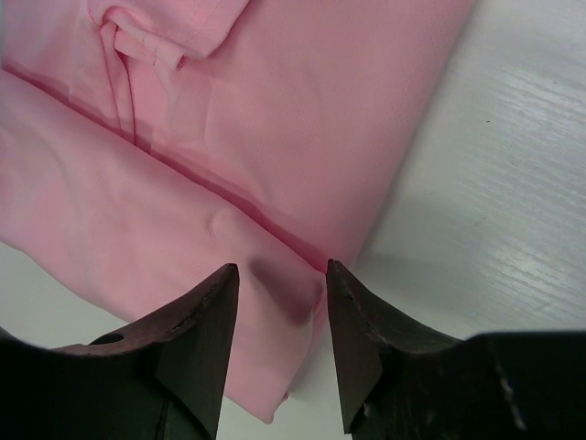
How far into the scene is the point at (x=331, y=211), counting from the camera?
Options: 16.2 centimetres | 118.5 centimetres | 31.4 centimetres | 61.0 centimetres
16.2 centimetres
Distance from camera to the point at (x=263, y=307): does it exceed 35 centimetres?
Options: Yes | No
No
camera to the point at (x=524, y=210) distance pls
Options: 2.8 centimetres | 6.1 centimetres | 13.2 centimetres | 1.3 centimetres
13.2 centimetres
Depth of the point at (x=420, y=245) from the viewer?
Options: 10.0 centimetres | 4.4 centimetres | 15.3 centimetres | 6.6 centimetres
15.3 centimetres
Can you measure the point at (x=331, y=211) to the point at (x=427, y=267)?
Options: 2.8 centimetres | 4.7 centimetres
4.7 centimetres
